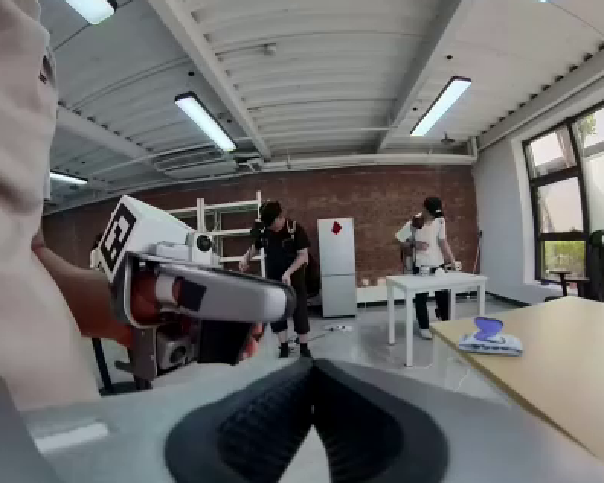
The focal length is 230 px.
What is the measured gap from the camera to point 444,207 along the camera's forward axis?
148.23 inches

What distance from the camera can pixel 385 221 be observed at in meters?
3.877

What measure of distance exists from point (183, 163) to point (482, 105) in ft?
15.113

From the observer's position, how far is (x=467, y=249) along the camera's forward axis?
369.8cm

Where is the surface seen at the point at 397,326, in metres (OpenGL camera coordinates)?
(1.257, -1.134, -2.775)

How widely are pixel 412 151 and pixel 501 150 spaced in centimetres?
155.4

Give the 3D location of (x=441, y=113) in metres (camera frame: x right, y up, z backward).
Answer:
(1.541, 1.445, -2.114)

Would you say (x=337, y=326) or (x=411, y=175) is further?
(x=411, y=175)

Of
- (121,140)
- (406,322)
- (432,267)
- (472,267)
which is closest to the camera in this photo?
(406,322)

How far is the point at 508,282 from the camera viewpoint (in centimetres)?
287.6

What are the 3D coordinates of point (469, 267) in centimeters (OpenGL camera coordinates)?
(313.5, -48.1, -368.6)

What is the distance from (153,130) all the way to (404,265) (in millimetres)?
3806

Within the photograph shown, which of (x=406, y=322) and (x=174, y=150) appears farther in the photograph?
(x=174, y=150)

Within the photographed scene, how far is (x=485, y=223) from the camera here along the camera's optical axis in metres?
3.453

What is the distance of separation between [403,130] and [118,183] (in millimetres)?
5863

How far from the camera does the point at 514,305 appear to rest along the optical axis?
267.6 centimetres

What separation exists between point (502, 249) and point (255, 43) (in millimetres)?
4389

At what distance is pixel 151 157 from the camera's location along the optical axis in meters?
3.401

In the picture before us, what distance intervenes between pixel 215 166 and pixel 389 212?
3.129 metres

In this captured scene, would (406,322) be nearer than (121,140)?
Yes

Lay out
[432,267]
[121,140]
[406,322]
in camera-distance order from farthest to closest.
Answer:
[121,140], [432,267], [406,322]

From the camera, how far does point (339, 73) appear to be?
6.779 ft

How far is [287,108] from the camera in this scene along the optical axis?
2727mm
